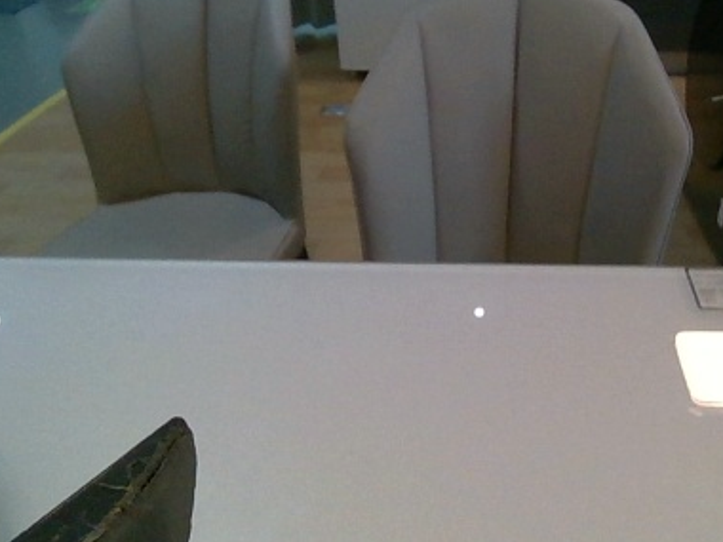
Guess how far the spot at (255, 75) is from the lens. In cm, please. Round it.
133

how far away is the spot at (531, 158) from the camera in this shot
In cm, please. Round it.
104

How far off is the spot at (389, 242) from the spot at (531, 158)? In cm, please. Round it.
23

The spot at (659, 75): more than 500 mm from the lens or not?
Yes

